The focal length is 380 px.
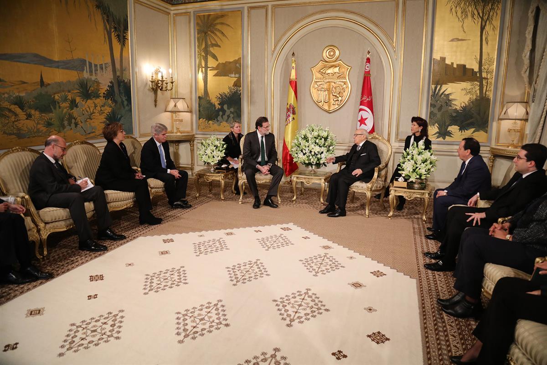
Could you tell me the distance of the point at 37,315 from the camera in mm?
3336

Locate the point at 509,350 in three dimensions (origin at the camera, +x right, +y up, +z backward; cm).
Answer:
(149, -106, -240)

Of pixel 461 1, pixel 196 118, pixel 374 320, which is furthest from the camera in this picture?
pixel 196 118

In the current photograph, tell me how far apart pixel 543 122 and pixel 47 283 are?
706cm

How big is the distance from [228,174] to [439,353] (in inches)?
205

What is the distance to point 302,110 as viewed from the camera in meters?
8.65

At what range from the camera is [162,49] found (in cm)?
896

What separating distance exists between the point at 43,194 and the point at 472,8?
784cm

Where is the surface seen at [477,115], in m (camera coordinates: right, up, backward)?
(4.02, 1.32, -7.48)

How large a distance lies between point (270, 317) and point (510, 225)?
2463 millimetres

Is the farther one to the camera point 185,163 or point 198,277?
point 185,163

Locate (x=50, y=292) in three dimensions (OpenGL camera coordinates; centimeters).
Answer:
(-220, -109, -375)

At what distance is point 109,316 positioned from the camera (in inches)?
131

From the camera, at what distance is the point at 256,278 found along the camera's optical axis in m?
4.06

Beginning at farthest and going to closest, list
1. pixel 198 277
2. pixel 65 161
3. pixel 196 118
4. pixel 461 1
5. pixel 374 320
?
pixel 196 118, pixel 461 1, pixel 65 161, pixel 198 277, pixel 374 320

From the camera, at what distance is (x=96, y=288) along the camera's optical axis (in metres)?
3.85

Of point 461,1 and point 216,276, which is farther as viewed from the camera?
point 461,1

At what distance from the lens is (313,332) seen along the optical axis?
3.10 meters

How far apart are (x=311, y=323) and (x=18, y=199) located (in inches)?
140

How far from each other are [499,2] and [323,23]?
332 centimetres

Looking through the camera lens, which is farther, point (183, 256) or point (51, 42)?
point (51, 42)

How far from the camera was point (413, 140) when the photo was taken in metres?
6.66

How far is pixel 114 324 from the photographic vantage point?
321 cm
